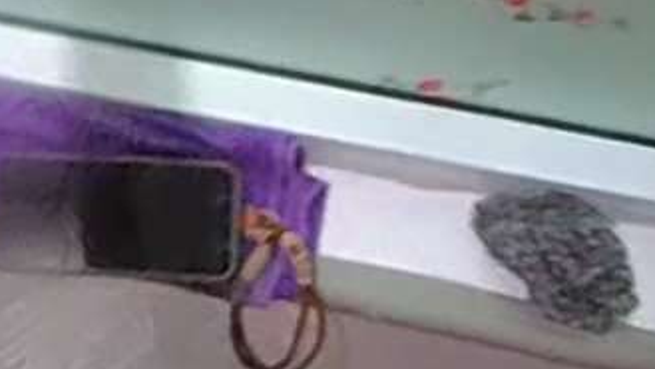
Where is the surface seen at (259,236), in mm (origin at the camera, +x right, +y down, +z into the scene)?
(-45, 34, 852)

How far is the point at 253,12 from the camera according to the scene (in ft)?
2.755

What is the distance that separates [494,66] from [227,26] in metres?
0.175

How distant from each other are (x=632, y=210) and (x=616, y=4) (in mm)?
187

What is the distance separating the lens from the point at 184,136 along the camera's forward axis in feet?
2.806

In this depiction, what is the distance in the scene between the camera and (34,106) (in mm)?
835

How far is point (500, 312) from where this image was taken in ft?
2.893

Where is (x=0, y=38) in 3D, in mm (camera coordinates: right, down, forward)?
(-221, -98, 848)

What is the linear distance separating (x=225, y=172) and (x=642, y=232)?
28.3 centimetres

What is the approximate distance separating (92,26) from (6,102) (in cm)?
7.8

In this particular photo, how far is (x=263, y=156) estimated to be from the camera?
85.9 centimetres

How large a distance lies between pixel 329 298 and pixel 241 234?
7.8cm

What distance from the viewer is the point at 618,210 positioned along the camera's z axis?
2.928 ft

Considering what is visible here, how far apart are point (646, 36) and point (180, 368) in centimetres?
77.3

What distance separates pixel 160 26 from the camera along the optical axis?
0.851 metres

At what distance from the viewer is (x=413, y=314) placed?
2.904 feet

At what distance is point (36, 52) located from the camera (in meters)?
0.856

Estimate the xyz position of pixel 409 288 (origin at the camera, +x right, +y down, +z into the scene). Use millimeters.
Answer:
(54, 69, 882)
